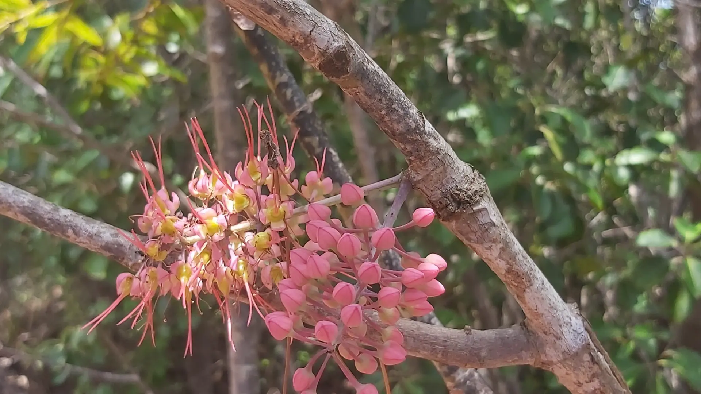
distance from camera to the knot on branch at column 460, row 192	26.6 centimetres.
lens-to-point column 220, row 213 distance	27.9 centimetres.
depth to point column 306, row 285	26.3 centimetres.
